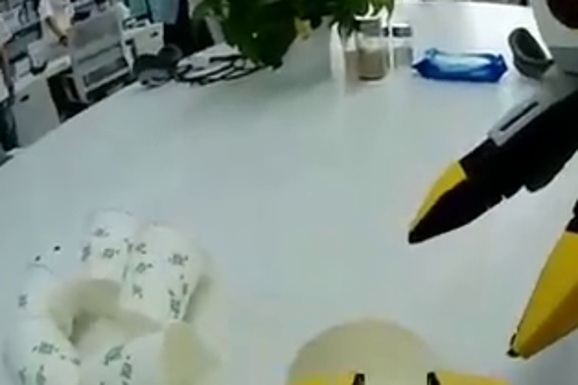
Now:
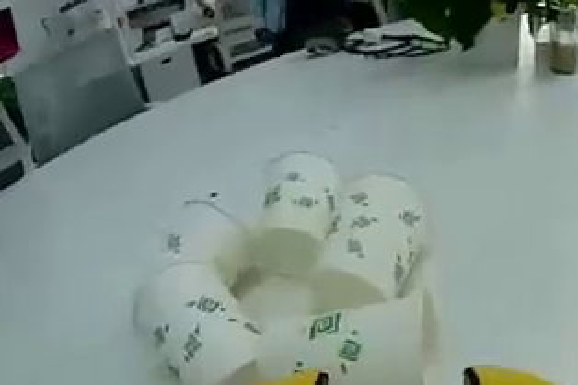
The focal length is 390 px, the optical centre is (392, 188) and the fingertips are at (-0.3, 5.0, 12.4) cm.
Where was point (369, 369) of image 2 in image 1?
[138, 383]
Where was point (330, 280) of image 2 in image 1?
[126, 317]
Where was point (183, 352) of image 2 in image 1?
out of view
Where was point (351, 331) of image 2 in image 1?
[126, 357]
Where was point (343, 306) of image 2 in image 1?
[127, 338]
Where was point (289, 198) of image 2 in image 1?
[97, 251]
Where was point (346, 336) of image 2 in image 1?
[124, 360]
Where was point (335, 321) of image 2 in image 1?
[120, 350]
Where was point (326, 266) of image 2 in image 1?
[122, 306]
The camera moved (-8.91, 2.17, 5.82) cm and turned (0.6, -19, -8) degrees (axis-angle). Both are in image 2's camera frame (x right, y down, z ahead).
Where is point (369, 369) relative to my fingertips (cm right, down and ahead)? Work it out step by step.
In image 1: (138, 383)
Lens distortion: too large to triangulate
Estimated depth: about 15.3 cm
Right of the camera: about -1.0 cm
Down from the camera: about 7.7 cm
Offset = (right, down, depth) - fingertips = (-1.0, 7.7, 15.3) - (-0.3, 5.0, 12.4) = (-0.7, 2.7, 2.9) cm
Between the fingers? no
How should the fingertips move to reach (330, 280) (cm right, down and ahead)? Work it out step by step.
In image 1: (126, 317)
Lens distortion: too large to triangulate
Estimated depth: about 22.4 cm
Right of the camera: about -3.7 cm
Down from the camera: about 5.4 cm
Offset = (right, down, depth) - fingertips = (-3.7, 5.4, 22.4) - (-0.3, 5.0, 12.4) = (-3.4, 0.4, 10.0) cm
Between the fingers? no
